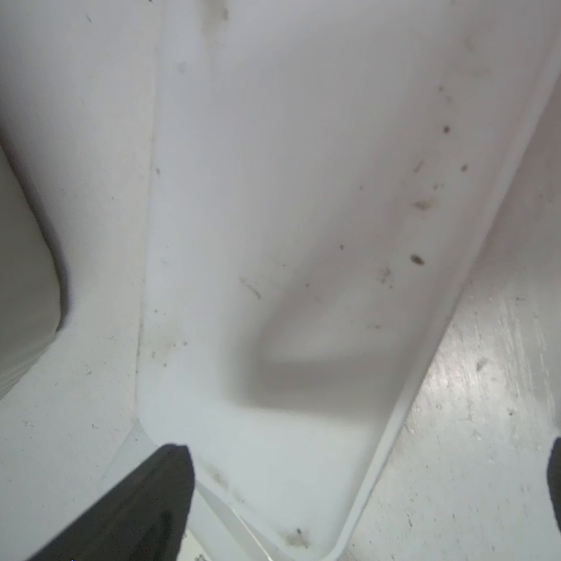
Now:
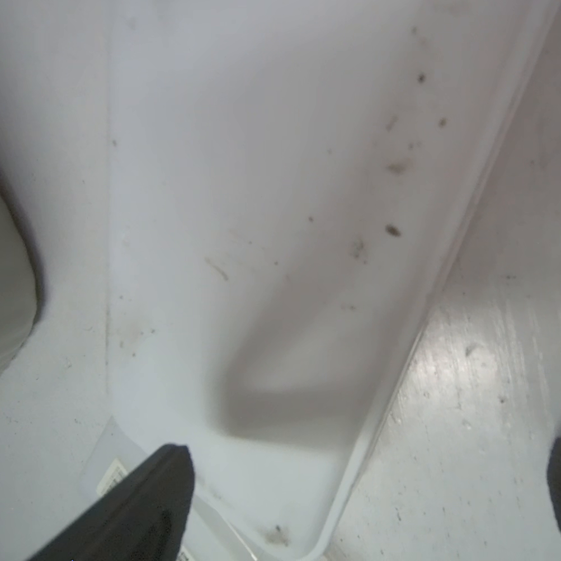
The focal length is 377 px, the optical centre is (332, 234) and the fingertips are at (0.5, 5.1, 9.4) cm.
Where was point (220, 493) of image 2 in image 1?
[242, 496]
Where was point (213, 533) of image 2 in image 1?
[232, 536]
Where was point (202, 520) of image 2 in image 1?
[223, 525]
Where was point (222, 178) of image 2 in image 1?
[254, 204]
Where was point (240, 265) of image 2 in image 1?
[273, 285]
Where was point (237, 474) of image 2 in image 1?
[259, 473]
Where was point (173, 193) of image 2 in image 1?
[206, 215]
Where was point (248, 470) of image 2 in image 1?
[269, 467]
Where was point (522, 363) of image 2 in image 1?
[530, 378]
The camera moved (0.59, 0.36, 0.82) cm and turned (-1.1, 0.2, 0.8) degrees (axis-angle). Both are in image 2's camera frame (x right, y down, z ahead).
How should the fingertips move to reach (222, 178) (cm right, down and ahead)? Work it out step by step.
Same point in image 1: (254, 204)
Lens distortion: small
Corrected for the turn = (254, 204) rotated by (1.1, -0.2, -0.8) degrees = (252, 198)
Parallax in x = 252 - 222 = 30 px
Pixels from centre = 252 - 332 = -80 px
Depth = (focal length · move right - pixels from centre · move ahead) / parallax = (377 · 0.59 - (-80) · 0.82) / 30 = (222.43 - (-65.6)) / 30 = 288.03 / 30 = 9.6 cm
Right of the camera = (x - centre x) · depth / focal length = (222 - 332) · 9.6 / 377 = -2.8 cm
Down from the camera = (y - centre y) · depth / focal length = (178 - 234) · 9.6 / 377 = -1.4 cm
From the fingertips = (right, down, depth) - fingertips = (-2.8, -1.4, 9.6) - (0.5, 5.1, 9.4) = (-3.3, -6.5, 0.2) cm
If I closed now, would that point be between the fingertips? no
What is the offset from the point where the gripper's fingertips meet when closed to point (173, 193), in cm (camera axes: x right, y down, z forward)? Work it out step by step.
Same point in image 1: (206, 215)
Lens distortion: small
Corrected for the turn = (206, 215) rotated by (1.1, -0.2, -0.8) degrees = (204, 209)
Parallax in x = 204 - 173 = 31 px
Pixels from centre = 204 - 332 = -128 px
Depth = (focal length · move right - pixels from centre · move ahead) / parallax = (377 · 0.59 - (-128) · 0.82) / 31 = (222.43 - (-104.96)) / 31 = 327.39 / 31 = 10.6 cm
Right of the camera = (x - centre x) · depth / focal length = (173 - 332) · 10.6 / 377 = -4.5 cm
Down from the camera = (y - centre y) · depth / focal length = (193 - 234) · 10.6 / 377 = -1.2 cm
From the fingertips = (right, down, depth) - fingertips = (-4.5, -1.2, 10.6) - (0.5, 5.1, 9.4) = (-5.0, -6.3, 1.2) cm
If I closed now, would that point be between the fingertips? no
